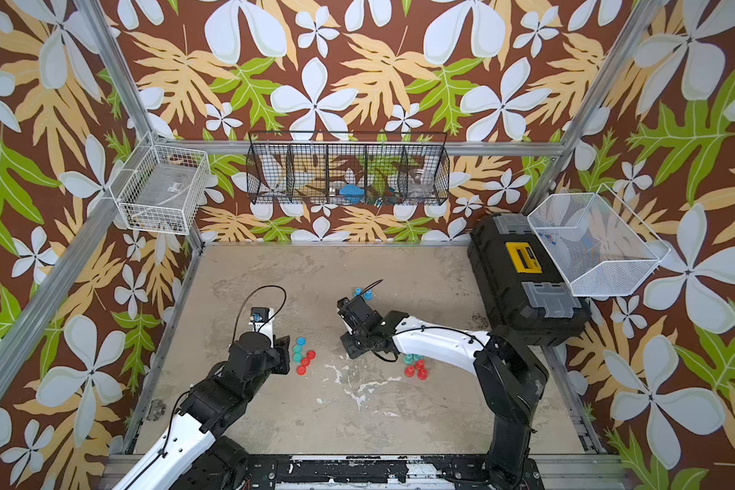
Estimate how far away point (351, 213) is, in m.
1.17
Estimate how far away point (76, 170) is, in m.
0.68
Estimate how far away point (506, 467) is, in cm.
62.9
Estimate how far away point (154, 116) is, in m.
0.90
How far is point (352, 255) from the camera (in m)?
1.21
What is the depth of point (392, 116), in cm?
89.2
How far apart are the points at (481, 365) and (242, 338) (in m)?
0.39
